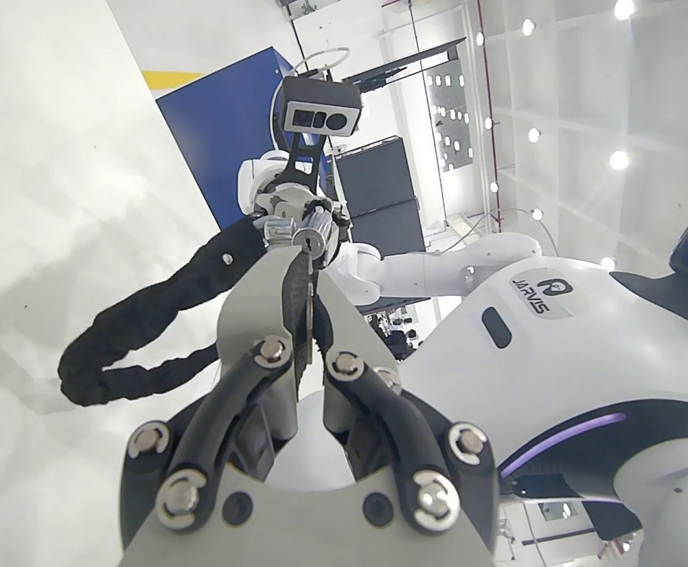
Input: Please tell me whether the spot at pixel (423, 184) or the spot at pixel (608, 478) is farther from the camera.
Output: the spot at pixel (423, 184)
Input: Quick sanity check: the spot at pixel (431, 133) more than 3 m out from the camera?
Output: yes
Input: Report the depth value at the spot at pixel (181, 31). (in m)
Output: 2.03 m
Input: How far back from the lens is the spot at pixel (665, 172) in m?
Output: 3.89 m
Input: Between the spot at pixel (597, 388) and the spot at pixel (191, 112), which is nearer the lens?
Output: the spot at pixel (597, 388)
